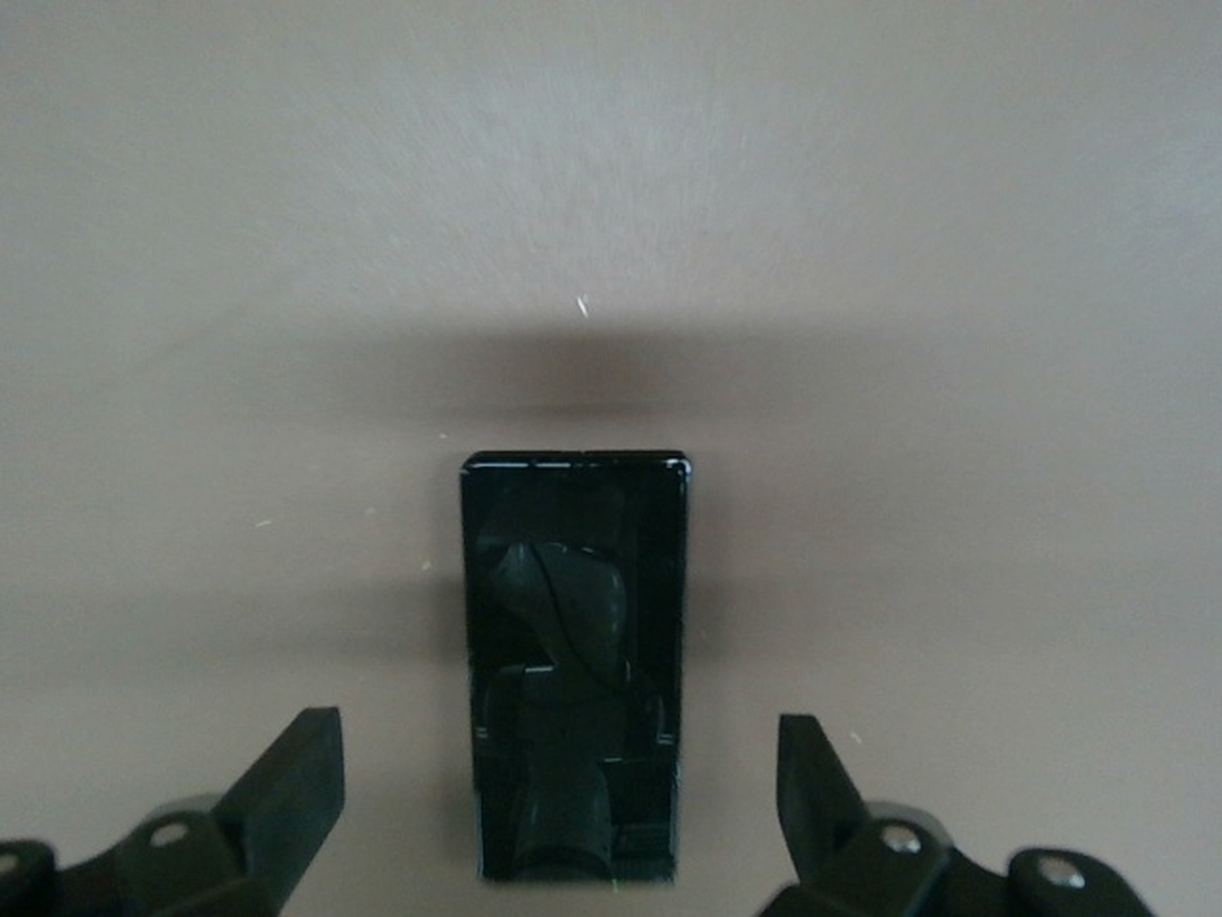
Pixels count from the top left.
Edge to edge, the black phone at [575, 535] spans 0.068 m.
The black phone at [575, 535] is at a depth of 0.229 m.
